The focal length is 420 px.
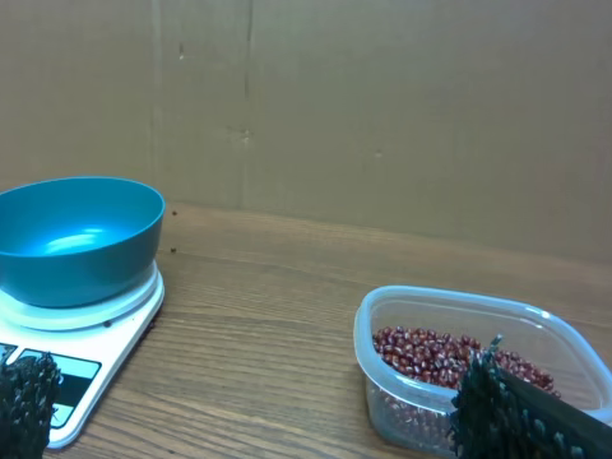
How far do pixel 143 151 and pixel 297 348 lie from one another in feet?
1.38

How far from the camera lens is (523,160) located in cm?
56.6

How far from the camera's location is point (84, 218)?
422 millimetres

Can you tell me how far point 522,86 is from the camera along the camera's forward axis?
53.2 cm

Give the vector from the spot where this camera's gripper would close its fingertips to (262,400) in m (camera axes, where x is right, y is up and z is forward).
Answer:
(-0.024, -0.097, 0.221)

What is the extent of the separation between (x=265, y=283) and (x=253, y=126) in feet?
0.81

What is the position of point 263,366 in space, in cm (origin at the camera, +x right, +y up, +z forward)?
(-3.7, -11.5, 34.7)

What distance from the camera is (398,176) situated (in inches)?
23.38

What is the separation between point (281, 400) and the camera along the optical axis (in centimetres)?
31.7

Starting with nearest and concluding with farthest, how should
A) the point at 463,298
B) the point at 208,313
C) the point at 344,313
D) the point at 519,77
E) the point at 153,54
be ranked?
the point at 463,298 → the point at 208,313 → the point at 344,313 → the point at 519,77 → the point at 153,54

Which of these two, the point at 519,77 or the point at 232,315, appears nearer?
the point at 232,315

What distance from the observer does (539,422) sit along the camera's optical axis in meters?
0.07

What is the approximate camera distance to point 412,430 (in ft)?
0.91

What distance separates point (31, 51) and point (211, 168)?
32.9 centimetres

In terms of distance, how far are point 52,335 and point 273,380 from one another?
0.18 metres

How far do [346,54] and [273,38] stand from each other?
98mm

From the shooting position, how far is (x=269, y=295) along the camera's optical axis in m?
0.44

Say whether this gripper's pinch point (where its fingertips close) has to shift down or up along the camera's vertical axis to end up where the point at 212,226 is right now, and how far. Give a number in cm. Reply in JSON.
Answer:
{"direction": "up", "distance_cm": 3.9}

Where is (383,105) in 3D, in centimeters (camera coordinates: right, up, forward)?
(10.0, 16.4, 55.9)

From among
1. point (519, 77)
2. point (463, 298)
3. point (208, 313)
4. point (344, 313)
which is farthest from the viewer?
point (519, 77)

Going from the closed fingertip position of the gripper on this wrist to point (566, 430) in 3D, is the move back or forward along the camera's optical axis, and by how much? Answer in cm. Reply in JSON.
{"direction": "back", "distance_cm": 2.6}

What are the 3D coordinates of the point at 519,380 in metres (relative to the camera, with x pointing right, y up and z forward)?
(0.041, -0.029, 0.085)

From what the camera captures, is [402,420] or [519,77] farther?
[519,77]

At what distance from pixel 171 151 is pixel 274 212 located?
18.5 cm

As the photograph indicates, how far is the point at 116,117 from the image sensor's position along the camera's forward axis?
60.9 cm

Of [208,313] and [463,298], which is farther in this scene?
[208,313]

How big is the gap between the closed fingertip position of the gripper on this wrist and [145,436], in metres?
0.23
